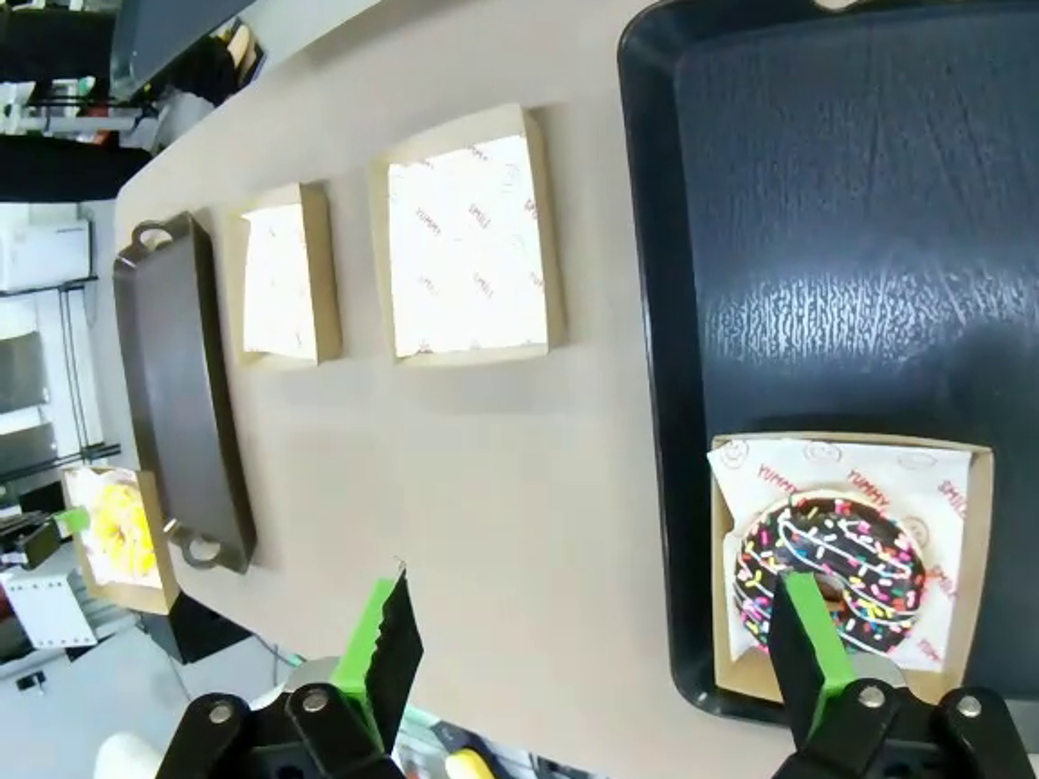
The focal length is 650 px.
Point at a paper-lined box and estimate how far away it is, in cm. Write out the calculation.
Location: (462, 222)
Edge pixels: (451, 122), (478, 361)
Size in pixels = sqrt((478 - 451)^2 + (361 - 122)^2) = 241 px
True size: about 15.4 cm
Distance from the camera = focal length * true size / size in pixels = 650 * 15.4 / 241 = 41.5 cm
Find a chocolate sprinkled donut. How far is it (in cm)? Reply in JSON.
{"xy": [823, 534], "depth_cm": 28.0}
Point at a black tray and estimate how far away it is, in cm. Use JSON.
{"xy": [895, 192], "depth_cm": 26.7}
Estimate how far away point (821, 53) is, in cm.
26.9
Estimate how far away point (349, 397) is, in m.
0.501
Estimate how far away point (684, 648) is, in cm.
35.2
